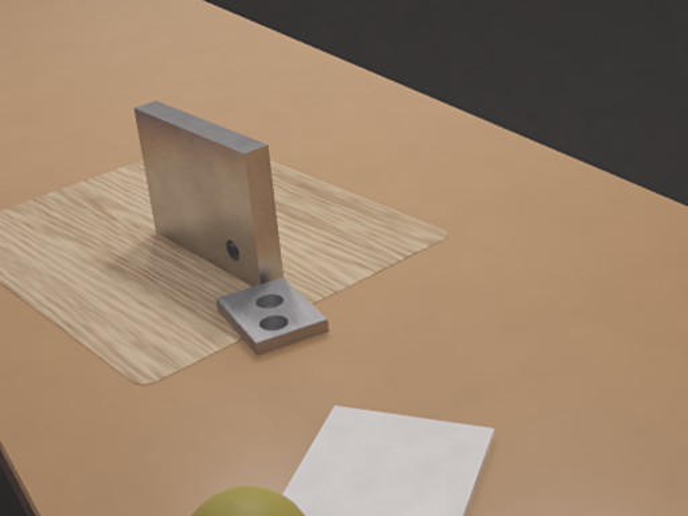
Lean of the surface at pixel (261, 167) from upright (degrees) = 0
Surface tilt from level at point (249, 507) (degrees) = 9
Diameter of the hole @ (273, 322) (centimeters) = 2
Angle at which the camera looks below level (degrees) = 28
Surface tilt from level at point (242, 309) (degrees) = 0
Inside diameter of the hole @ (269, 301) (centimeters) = 2
